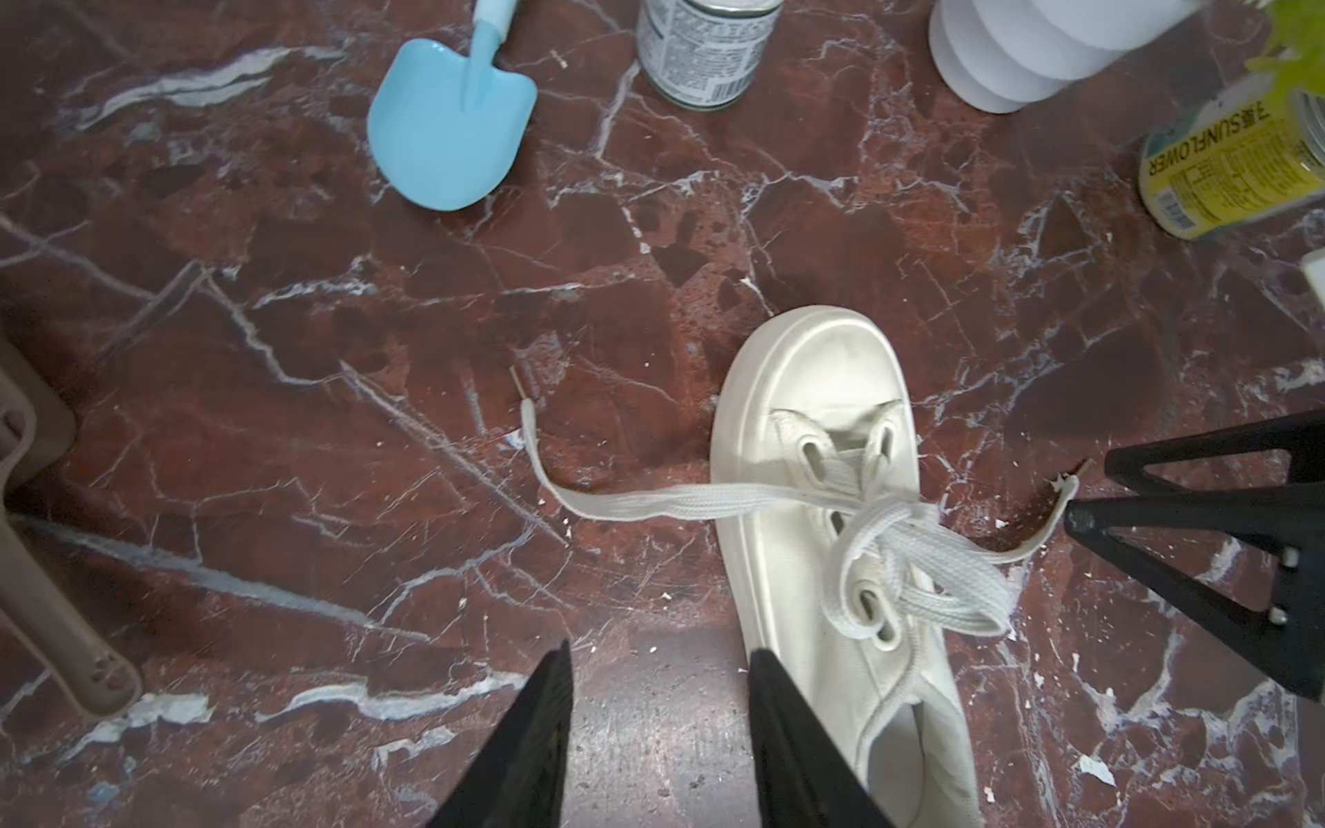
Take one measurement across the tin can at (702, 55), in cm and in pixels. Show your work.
True size ≈ 6.8 cm
Edges: (638, 55), (761, 55)
Size in the image = 761 - 638 = 123 px
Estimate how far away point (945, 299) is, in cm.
29.2
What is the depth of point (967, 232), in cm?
30.0
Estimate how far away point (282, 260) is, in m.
0.23
